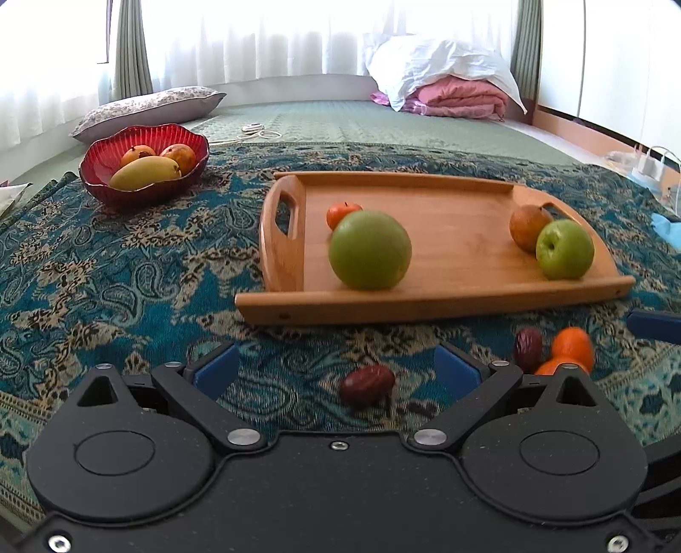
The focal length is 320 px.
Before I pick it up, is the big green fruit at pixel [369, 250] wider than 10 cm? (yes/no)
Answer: no
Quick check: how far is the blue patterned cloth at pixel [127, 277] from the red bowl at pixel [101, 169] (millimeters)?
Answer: I'd say 263 mm.
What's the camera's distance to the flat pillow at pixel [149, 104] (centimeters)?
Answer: 99.4 cm from the camera.
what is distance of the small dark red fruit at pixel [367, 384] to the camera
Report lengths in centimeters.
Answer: It's roughly 15.7 cm from the lens.
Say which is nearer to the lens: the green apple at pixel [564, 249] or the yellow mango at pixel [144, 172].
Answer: Going with the green apple.
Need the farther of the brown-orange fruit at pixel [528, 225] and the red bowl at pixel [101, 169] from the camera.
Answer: the red bowl
